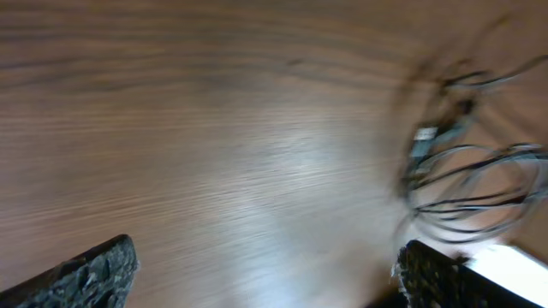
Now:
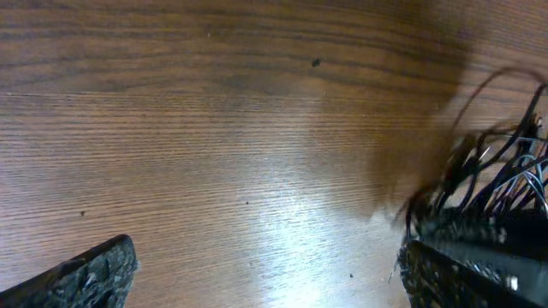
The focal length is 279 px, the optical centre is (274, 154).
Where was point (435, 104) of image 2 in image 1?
[394, 96]
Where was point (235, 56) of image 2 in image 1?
[221, 56]
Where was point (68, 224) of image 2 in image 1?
[64, 221]
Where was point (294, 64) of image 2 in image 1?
[273, 63]
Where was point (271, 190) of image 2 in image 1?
[255, 178]
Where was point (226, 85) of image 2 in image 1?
[213, 84]
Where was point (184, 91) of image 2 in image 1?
[175, 90]
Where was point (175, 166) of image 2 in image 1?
[167, 160]
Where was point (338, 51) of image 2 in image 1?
[312, 51]
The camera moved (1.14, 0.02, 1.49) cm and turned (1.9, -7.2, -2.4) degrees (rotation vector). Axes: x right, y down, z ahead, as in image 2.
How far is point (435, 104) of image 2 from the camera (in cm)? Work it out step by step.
Same point in image 1: (394, 96)
Lens distortion: small
Without the rotation = (394, 96) rotated by (-1.9, 7.2, 2.4) degrees = (440, 108)
Shift in x = 440 - 435 = 5 px, too small to triangulate
Depth: about 19.5 cm
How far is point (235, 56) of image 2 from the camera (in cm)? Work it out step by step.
Same point in image 1: (221, 56)
Lens distortion: small
Without the rotation = (221, 56) rotated by (-1.9, 7.2, 2.4) degrees = (261, 66)
Shift in x = 261 - 235 = 26 px
Pixels from centre = 261 - 274 = -13 px
Depth = (focal length * move right - pixels from centre * move ahead) / shift = (279 * 1.14 - (-13) * 1.49) / 26 = (318.06 - (-19.37)) / 26 = 337.43 / 26 = 13.0 cm
